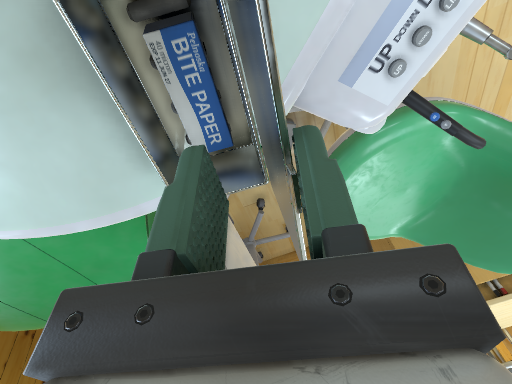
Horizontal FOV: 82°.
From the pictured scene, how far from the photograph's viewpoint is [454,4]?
0.217m

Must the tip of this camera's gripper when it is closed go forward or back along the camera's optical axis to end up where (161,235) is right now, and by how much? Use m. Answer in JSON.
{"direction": "back", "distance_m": 0.042}

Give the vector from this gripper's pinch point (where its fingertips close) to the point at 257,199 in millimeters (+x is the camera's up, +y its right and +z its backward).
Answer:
(-48, 7, -1376)

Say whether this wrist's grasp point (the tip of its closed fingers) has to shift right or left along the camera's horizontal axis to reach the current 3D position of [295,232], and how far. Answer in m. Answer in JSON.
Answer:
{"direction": "right", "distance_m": 0.020}

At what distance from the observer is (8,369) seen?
1474mm

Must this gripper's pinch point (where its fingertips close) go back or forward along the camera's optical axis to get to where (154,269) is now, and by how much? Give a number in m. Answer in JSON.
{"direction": "back", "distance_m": 0.051}

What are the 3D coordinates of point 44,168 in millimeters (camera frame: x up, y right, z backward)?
(20, -179, -248)

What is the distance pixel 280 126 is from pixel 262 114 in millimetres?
39

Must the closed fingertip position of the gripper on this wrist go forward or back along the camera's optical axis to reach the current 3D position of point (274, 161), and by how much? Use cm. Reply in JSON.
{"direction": "forward", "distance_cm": 1.8}

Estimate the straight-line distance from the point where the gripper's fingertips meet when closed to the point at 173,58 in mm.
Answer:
97

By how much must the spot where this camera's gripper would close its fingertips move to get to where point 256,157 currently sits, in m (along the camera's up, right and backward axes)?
(0.020, 0.000, -0.123)

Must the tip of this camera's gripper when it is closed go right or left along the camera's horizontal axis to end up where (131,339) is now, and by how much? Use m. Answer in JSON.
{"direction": "left", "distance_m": 0.027}

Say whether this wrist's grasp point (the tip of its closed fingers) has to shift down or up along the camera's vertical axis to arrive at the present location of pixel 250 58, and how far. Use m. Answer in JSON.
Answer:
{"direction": "up", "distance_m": 0.044}

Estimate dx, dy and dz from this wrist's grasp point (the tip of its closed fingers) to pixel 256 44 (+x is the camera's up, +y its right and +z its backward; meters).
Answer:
(0.037, 0.000, 0.037)

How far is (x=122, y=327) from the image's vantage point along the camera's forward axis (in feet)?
0.213

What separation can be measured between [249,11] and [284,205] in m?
0.104

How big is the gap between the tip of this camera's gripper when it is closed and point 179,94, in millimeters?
96

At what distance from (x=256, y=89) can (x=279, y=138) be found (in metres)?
0.037

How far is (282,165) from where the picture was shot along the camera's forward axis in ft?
0.400

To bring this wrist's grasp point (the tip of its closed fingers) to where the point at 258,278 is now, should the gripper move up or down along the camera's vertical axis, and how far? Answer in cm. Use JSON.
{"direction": "down", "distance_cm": 2.9}
